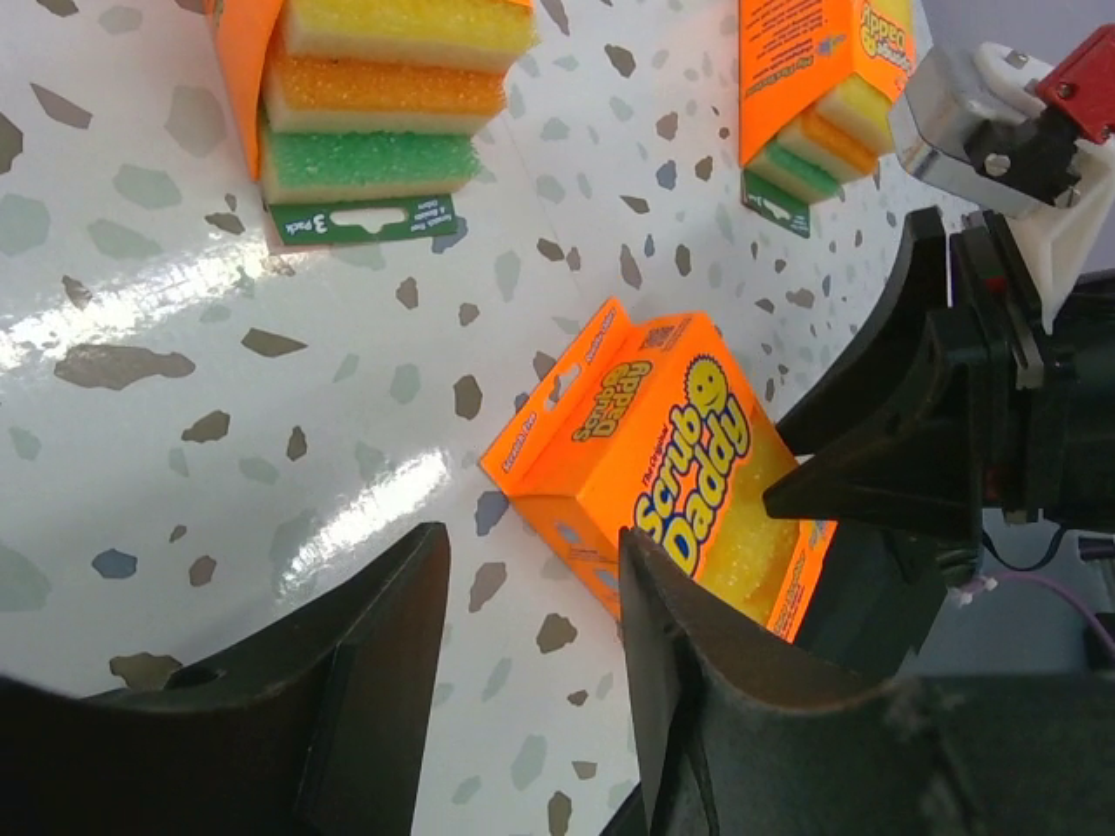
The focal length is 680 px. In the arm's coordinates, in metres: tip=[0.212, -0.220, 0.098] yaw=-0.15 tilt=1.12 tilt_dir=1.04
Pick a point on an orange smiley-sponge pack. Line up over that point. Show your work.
Orange smiley-sponge pack: pixel (659, 443)
Spot straight below the gripper: (368, 530)
Offset right in the image ≈ 0.093 m
Offset up in the image ≈ 0.032 m
Image right, in the arm's axes = (cos(yaw), sin(yaw)) = (cos(-0.15), sin(-0.15)) = (0.989, -0.149)
Image up, in the arm's axes = (-sin(yaw), cos(yaw)) = (0.149, 0.989)
Move = offset right × image right + offset up × image up = 0.093 × (0.989, -0.149) + 0.032 × (0.149, 0.989) = (0.097, 0.018) m
Target = tip + move = (0.212, -0.220) + (0.097, 0.018) = (0.309, -0.202) m
Distance to move = √(0.097² + 0.018²) = 0.099 m
Lined up already (within 0.02 m)? 0.099 ≥ 0.02, so no
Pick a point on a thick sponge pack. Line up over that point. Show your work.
Thick sponge pack: pixel (481, 35)
Spot straight below the gripper: (368, 530)
Offset right in the image ≈ -0.002 m
Offset up in the image ≈ 0.134 m
Image right, in the arm's axes = (cos(yaw), sin(yaw)) = (cos(-0.15), sin(-0.15)) = (0.989, -0.149)
Image up, in the arm's axes = (-sin(yaw), cos(yaw)) = (0.149, 0.989)
Move = offset right × image right + offset up × image up = -0.002 × (0.989, -0.149) + 0.134 × (0.149, 0.989) = (0.018, 0.133) m
Target = tip + move = (0.212, -0.220) + (0.018, 0.133) = (0.230, -0.087) m
Distance to move = √(0.018² + 0.133²) = 0.134 m
Lined up already (within 0.02 m)? 0.134 ≥ 0.02, so no
